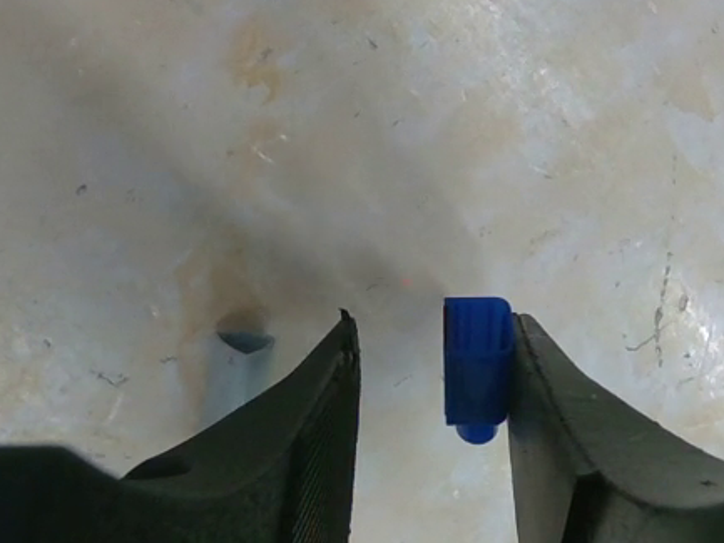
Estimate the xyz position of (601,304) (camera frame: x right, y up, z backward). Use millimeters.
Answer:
(60, -8, -177)

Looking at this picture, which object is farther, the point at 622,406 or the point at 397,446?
the point at 397,446

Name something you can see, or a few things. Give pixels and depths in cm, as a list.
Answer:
- small blue pen cap [477,365]: 13.3 cm

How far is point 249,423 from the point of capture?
3.69 inches

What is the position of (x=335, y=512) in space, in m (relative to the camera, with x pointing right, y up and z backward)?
(-0.004, -0.035, -0.106)

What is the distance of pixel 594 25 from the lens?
0.501 ft

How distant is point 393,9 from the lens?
5.63 inches

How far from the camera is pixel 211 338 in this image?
159 millimetres

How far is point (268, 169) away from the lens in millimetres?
149

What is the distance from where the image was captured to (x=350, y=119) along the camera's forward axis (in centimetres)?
14.9

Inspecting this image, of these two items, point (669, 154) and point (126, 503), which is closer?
point (126, 503)

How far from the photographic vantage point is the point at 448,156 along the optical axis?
156 millimetres

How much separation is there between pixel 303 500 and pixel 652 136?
126 millimetres

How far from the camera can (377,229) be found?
0.519 feet

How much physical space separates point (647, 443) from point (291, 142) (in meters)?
0.09

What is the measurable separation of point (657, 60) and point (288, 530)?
0.14 meters

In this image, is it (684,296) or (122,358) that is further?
(684,296)
